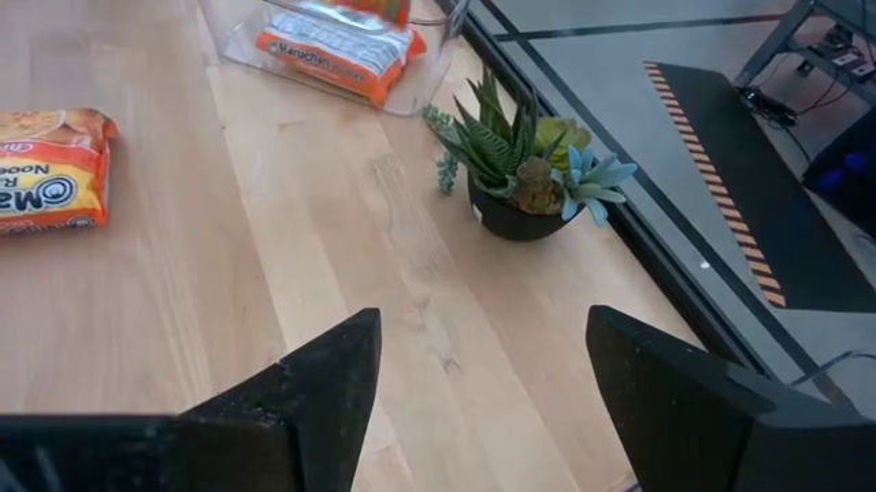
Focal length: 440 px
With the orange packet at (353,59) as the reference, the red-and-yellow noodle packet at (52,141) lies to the left in the picture.
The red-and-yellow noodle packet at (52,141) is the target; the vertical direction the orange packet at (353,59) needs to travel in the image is down.
